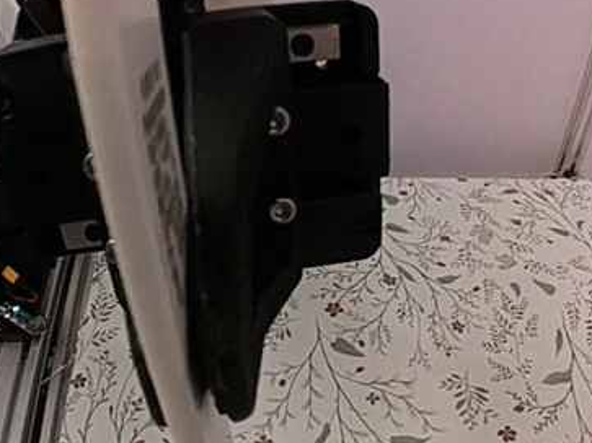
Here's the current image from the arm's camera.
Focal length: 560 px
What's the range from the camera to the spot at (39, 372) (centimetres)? Approx. 45.4 cm.
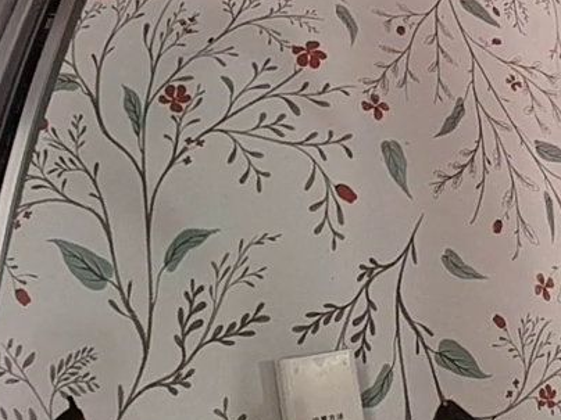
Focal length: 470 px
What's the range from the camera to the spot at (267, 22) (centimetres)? Approx. 25.3 cm.
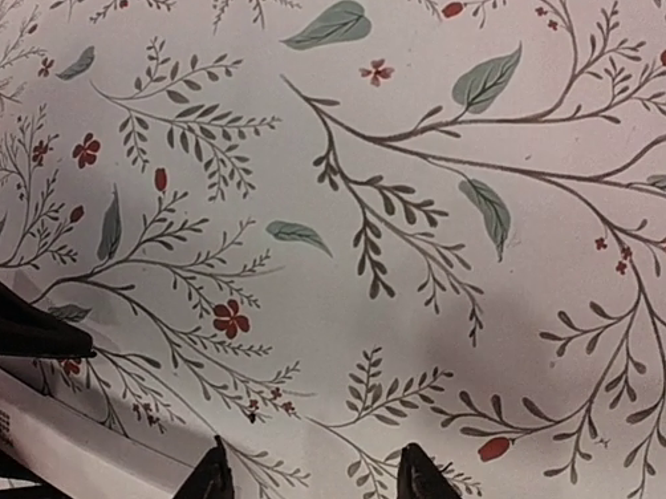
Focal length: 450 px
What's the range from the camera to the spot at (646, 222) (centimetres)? Approx. 12.5 cm.
